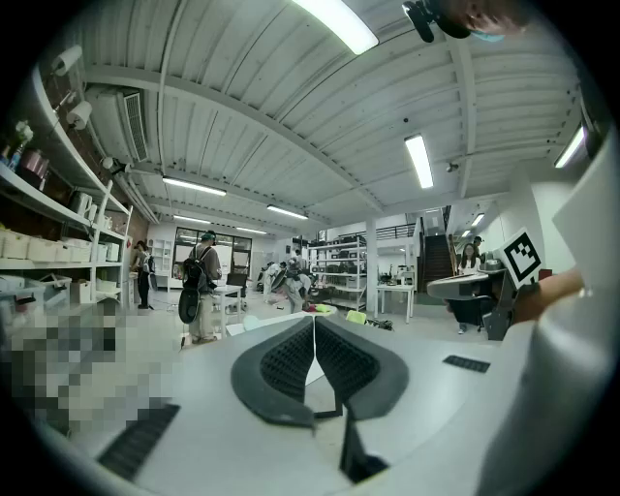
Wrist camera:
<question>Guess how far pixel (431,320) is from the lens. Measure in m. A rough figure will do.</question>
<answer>2.41 m.</answer>
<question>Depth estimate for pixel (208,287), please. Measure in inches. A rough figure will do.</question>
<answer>66 in.</answer>
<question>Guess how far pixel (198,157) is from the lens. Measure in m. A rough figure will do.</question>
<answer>1.90 m.</answer>
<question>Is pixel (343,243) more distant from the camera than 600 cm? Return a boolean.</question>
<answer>False</answer>
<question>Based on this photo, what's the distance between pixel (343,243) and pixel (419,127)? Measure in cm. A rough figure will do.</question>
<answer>317 cm.</answer>
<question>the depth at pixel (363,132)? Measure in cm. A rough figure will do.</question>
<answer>158 cm.</answer>
